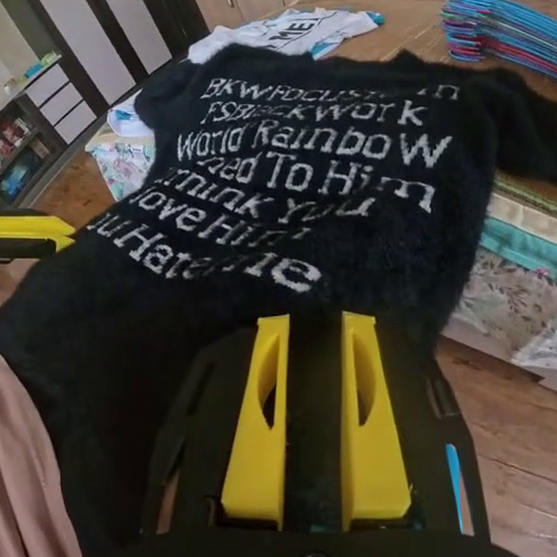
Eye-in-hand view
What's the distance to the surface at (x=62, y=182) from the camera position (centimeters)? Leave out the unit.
264.3
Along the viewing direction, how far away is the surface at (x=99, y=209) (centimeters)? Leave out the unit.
200.9
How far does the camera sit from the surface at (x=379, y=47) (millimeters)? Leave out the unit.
687
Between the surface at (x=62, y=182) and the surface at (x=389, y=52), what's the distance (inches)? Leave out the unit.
123.2
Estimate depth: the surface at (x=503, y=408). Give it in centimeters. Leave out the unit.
70.1
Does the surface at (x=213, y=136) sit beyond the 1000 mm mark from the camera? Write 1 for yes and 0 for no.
0
